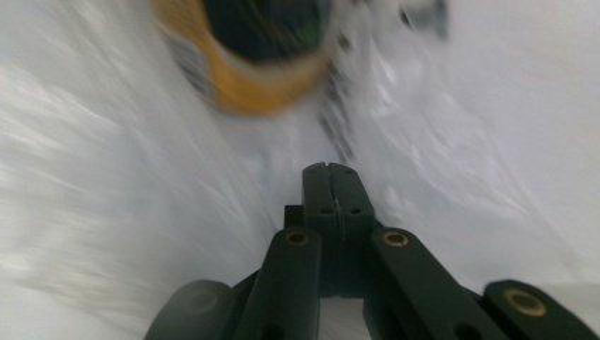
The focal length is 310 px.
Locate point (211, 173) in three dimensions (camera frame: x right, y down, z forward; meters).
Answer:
(-0.035, 0.001, 0.123)

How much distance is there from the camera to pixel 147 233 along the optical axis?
4.48 inches

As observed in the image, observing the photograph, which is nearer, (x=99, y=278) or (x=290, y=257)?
(x=290, y=257)

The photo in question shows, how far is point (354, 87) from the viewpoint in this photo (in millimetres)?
136

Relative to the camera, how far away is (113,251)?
0.358 ft

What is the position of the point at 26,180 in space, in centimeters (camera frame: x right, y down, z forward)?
(-9.8, 0.3, 10.9)

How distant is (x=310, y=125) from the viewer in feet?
0.448

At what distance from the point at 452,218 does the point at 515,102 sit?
6.5cm

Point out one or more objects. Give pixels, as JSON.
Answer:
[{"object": "orange bottle", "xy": [248, 64]}]

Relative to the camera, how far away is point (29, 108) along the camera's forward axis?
0.115m

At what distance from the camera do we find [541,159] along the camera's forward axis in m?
0.139

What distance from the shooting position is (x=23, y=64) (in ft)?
0.381

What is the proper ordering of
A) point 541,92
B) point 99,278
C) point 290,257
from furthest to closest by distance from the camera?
point 541,92 → point 99,278 → point 290,257

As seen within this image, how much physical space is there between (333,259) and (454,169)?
7.9 centimetres

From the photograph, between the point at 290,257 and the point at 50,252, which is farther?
the point at 50,252

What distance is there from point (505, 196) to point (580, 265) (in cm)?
4.6

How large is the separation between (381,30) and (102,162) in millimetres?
128

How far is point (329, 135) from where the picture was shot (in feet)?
0.449
